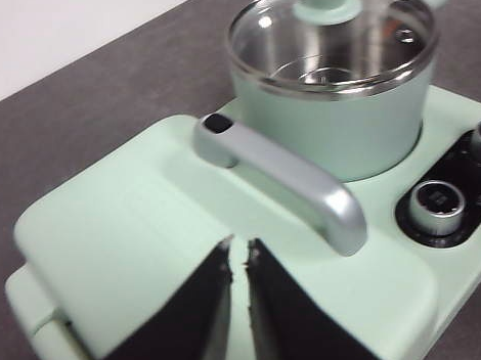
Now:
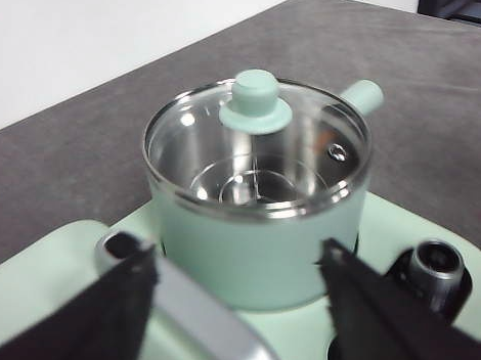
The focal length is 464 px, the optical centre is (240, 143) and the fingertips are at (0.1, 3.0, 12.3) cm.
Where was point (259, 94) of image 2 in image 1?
out of view
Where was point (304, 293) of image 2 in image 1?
[375, 163]
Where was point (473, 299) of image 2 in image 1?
out of view
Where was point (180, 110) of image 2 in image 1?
[258, 13]
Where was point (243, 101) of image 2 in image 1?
out of view
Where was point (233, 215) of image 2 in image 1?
[311, 93]
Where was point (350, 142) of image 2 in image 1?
[416, 32]
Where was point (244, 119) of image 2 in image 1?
[318, 12]
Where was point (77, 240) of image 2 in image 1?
[175, 129]
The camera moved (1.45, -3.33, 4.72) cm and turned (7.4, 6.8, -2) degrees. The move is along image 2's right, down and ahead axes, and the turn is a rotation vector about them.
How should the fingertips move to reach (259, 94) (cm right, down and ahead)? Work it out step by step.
Match in image 1: out of view, so can't triangulate
Estimated depth ≈ 29.2 cm
Right of the camera = (x - centre x) · depth / focal length = (259 - 240) · 29.2 / 464 = 1.2 cm
Down from the camera = (y - centre y) · depth / focal length = (94 - 143) · 29.2 / 464 = -3.1 cm
From the fingertips = (right, down, depth) - fingertips = (1.2, -3.1, 29.2) - (0.1, 3.0, 12.3) = (1.1, -6.1, 16.9) cm
If I closed now, would that point be between the fingertips? no
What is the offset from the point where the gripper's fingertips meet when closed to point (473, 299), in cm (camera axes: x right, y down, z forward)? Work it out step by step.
Match in image 1: out of view, so can't triangulate
Estimated depth ≈ 31.1 cm
Right of the camera = (x - centre x) · depth / focal length = (473 - 240) · 31.1 / 464 = 15.6 cm
Down from the camera = (y - centre y) · depth / focal length = (299 - 143) · 31.1 / 464 = 10.5 cm
From the fingertips = (right, down, depth) - fingertips = (15.6, 10.5, 31.1) - (0.1, 3.0, 12.3) = (15.5, 7.5, 18.8) cm
If I closed now, would that point be between the fingertips? no
